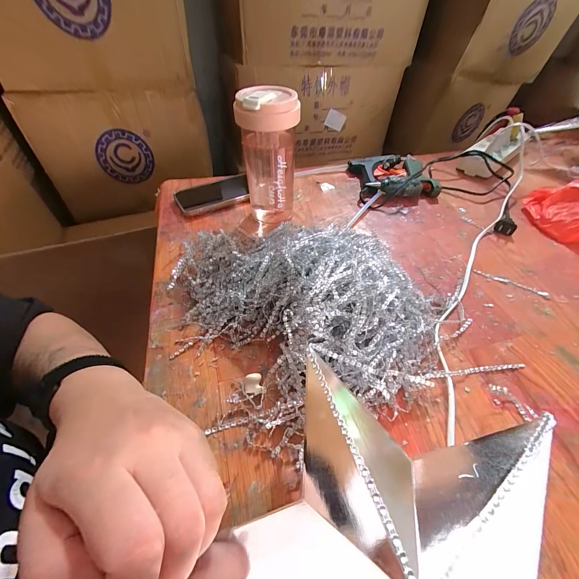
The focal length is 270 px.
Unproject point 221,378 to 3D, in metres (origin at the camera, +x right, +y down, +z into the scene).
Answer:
(-0.069, 0.091, 0.277)

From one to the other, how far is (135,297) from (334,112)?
1302 millimetres

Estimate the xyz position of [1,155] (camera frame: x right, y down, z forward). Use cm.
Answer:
(-93.1, -43.5, 88.2)

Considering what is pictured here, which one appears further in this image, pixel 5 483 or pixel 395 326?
pixel 395 326

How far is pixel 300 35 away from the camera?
3.732ft

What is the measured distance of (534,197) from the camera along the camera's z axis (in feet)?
1.575

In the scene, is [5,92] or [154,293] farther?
[5,92]

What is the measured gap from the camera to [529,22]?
3.936ft

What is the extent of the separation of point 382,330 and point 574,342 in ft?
0.774

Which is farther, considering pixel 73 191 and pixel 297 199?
pixel 73 191

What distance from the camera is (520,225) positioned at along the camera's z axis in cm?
45.4

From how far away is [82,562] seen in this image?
4.36 inches

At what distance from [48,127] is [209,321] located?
108.6 cm

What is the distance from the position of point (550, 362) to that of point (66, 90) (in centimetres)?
132.2

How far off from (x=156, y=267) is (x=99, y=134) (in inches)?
35.93

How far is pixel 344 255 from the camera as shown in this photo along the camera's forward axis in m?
0.278

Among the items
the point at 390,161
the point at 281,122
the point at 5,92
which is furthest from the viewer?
the point at 5,92

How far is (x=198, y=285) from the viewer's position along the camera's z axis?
0.339 metres

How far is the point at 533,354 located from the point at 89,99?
4.231 ft

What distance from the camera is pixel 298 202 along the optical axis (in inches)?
19.74

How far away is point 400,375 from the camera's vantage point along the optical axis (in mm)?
250

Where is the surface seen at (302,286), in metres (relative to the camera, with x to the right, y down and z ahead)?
(0.013, -0.003, 0.260)

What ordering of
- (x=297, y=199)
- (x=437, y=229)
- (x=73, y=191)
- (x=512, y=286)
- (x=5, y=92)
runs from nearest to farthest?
(x=512, y=286)
(x=437, y=229)
(x=297, y=199)
(x=5, y=92)
(x=73, y=191)
